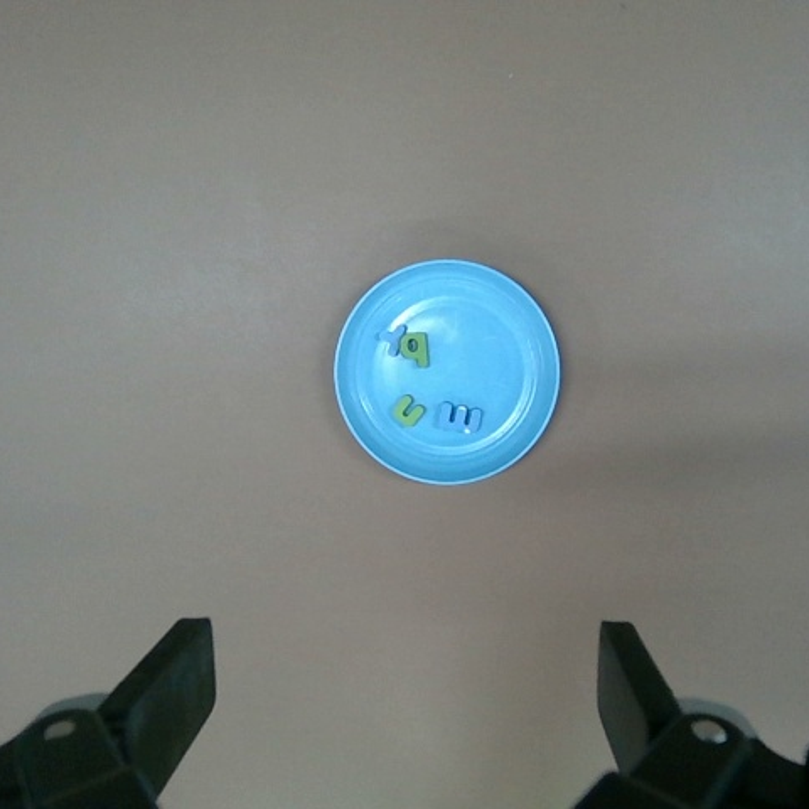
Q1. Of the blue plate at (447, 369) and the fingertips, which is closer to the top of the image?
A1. the blue plate at (447, 369)

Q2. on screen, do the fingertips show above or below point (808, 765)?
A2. above

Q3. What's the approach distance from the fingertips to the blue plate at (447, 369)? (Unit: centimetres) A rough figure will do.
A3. 44

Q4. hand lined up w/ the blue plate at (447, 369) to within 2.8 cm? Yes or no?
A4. no

